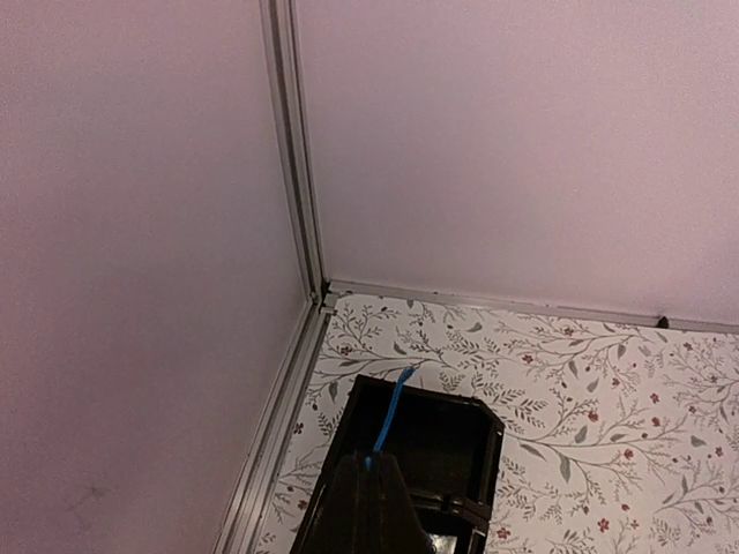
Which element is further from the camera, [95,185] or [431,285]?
[431,285]

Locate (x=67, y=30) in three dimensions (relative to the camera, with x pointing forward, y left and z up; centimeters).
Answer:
(14.8, 16.8, 13.6)

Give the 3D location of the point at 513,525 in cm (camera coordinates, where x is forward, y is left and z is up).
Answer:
(35.8, -16.5, -28.5)

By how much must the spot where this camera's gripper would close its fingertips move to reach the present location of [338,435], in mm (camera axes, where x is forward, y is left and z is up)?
(284, 28, -115)

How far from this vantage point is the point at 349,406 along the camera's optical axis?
1.314ft

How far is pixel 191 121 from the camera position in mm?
291

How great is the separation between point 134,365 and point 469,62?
1.444 ft

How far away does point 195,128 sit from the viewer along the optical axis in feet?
0.982

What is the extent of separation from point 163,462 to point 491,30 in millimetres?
540

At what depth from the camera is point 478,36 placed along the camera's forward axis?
0.363m

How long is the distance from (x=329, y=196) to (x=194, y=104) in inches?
11.07

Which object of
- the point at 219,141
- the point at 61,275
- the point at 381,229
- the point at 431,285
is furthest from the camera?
the point at 431,285

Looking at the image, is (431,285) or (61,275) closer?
(61,275)

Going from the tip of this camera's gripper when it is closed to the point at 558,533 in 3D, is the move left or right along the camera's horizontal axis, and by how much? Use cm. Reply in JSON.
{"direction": "right", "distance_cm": 21.8}

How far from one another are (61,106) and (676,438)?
72.8cm

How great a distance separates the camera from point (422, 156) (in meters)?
0.482

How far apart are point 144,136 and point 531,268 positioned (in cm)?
53.1

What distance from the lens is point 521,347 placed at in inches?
21.11

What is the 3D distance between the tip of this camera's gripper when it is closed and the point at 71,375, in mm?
213

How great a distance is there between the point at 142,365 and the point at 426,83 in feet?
1.334

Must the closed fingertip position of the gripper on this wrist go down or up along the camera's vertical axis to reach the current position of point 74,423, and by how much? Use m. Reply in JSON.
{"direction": "down", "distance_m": 0.047}

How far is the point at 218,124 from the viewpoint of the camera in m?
0.333

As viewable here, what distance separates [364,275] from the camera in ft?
2.129

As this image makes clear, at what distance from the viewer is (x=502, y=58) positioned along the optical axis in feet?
1.227

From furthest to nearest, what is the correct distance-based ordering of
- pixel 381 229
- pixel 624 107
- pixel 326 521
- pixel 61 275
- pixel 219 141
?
pixel 381 229, pixel 624 107, pixel 219 141, pixel 61 275, pixel 326 521

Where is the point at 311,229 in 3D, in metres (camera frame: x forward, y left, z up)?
(0.580, 0.081, 0.063)

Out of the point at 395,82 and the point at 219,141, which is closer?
the point at 219,141
